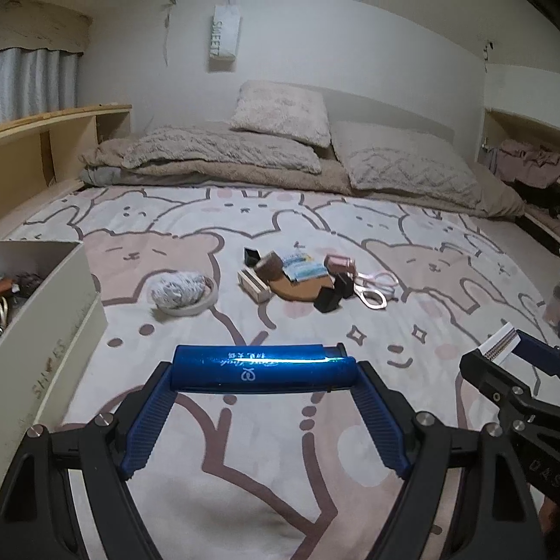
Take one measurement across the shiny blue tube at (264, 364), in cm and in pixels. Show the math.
Physical span ≈ 2.1 cm
Edges: (264, 346), (264, 393)
Span in the image = 393 − 346 = 47 px
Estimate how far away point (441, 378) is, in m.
0.254
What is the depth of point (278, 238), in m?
0.515
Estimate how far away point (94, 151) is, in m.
0.716
